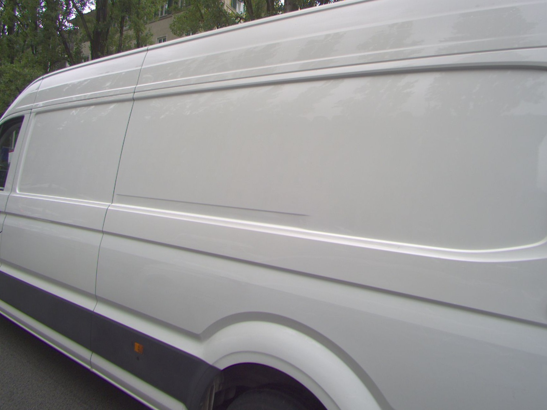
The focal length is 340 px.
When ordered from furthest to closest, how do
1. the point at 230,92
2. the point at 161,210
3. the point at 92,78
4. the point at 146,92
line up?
the point at 92,78 → the point at 146,92 → the point at 161,210 → the point at 230,92

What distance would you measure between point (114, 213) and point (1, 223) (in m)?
1.74

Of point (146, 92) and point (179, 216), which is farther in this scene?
point (146, 92)

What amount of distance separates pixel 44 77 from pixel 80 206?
1.62 meters

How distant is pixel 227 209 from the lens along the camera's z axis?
1.55 m

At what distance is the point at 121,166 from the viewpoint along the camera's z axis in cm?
229

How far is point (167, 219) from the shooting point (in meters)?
1.90

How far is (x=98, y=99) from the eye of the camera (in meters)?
2.62

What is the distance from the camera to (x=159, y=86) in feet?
7.37

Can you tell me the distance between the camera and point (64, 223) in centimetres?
253

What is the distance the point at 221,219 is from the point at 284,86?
2.45ft

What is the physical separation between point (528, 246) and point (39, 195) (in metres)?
3.28

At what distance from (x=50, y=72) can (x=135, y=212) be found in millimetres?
2004

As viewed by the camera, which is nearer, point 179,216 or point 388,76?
point 388,76

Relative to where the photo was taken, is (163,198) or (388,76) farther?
(163,198)

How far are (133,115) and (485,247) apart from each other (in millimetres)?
2204

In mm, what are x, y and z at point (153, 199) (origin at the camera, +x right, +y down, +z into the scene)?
(-728, -31, 2098)

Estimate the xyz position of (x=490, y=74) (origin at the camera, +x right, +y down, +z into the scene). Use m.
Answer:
(0.66, -0.38, 1.00)

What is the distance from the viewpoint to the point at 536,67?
3.22 ft

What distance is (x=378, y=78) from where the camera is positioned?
115 centimetres

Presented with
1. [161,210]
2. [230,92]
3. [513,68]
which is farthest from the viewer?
[161,210]

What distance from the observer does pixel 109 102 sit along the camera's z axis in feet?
8.30

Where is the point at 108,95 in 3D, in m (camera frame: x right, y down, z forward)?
(-1.21, -0.77, 2.57)
